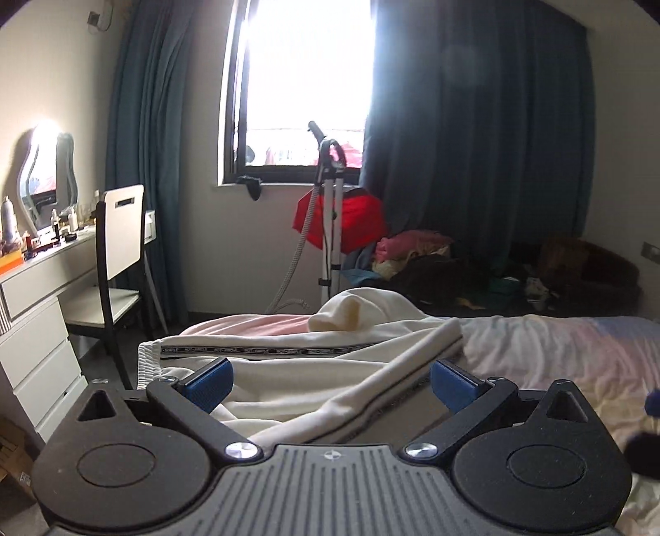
the depth at the bed at pixel 557,363?

0.57m

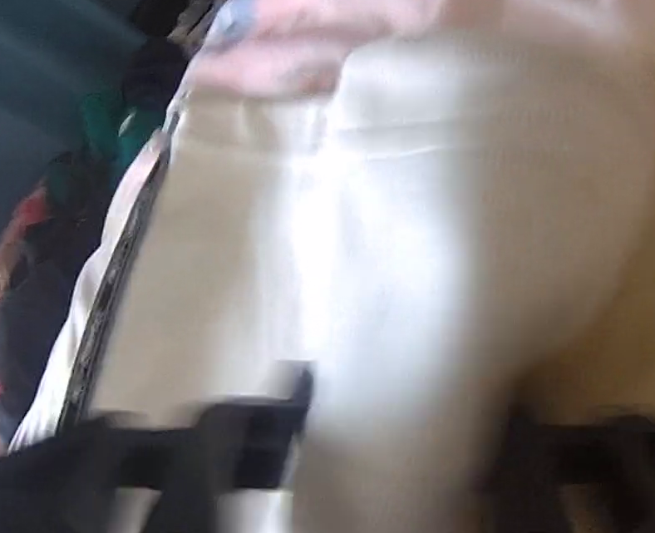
the depth at point 639,387?

0.12m

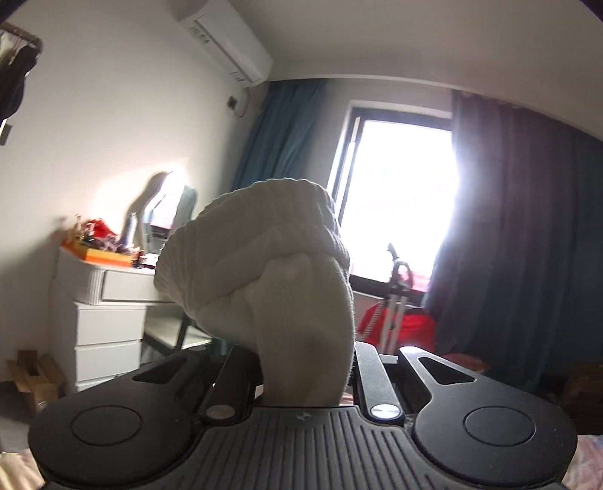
the depth at point 432,141?

1.78m

